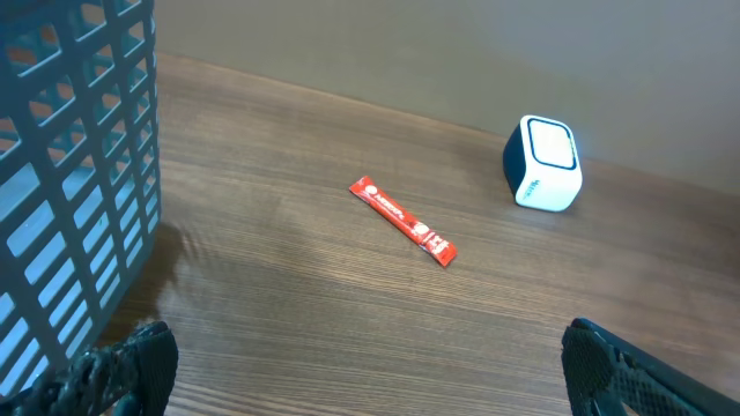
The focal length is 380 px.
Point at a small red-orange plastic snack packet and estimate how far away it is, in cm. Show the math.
Position in the image: (368, 192)
Opposite edges: (357, 181), (452, 258)
Apparent size = √((452 − 357)² + (258 − 181)²) = 122 px
True size ≈ 15.3 cm
Depth = focal length × true size / apparent size = 380 × 15.3 / 122 = 47.7 cm
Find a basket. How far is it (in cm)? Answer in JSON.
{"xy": [58, 71], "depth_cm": 15.7}
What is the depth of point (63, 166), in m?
0.176
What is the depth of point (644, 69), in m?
0.589
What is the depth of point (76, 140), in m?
0.195
